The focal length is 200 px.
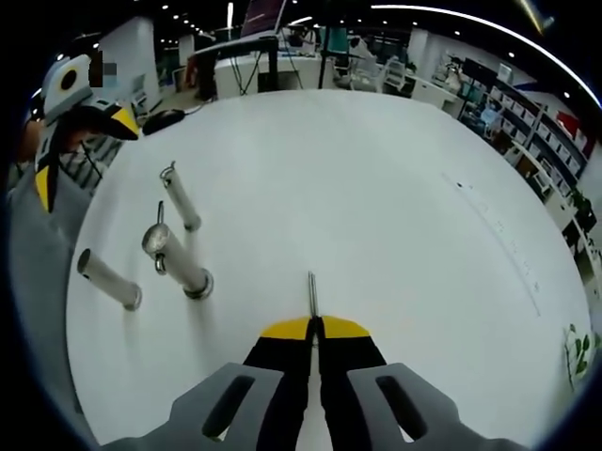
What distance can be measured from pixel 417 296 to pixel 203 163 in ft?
0.94

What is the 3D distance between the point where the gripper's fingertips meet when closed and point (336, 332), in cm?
3.9

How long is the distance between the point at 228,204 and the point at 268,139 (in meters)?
0.14

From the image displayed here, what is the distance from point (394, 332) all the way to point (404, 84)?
12.641 feet

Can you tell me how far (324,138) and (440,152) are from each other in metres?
0.25

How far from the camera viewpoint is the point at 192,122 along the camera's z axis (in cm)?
32.5

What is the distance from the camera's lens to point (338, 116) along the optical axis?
355 millimetres

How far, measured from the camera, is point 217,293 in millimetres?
134

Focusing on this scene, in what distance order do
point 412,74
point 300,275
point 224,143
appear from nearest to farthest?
point 300,275, point 224,143, point 412,74

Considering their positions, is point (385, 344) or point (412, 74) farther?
point (412, 74)

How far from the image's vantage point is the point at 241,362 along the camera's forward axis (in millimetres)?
106

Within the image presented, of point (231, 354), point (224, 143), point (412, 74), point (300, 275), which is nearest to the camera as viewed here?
point (231, 354)

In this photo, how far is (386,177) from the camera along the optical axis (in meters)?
0.24

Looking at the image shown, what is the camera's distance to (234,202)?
191 mm

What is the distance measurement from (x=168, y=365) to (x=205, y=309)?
5.9cm

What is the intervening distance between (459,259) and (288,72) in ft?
6.69

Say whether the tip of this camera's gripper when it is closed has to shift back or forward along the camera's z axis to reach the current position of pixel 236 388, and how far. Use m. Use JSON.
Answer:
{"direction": "back", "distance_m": 0.081}

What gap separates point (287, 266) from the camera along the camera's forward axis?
154 millimetres

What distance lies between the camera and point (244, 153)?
247 mm

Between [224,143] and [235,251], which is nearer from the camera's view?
[235,251]

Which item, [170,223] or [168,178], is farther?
[170,223]

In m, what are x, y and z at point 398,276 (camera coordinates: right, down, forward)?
(0.075, 0.040, 0.155)

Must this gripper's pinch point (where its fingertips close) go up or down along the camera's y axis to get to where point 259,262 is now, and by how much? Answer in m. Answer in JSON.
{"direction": "up", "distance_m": 0.036}

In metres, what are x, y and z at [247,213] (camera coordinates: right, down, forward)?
(-0.059, -0.015, 0.183)

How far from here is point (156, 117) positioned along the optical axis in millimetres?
298

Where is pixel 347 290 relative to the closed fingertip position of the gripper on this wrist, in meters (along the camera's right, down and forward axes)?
(0.024, -0.015, 0.020)

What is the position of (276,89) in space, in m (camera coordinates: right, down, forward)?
(-0.147, -0.600, 0.691)
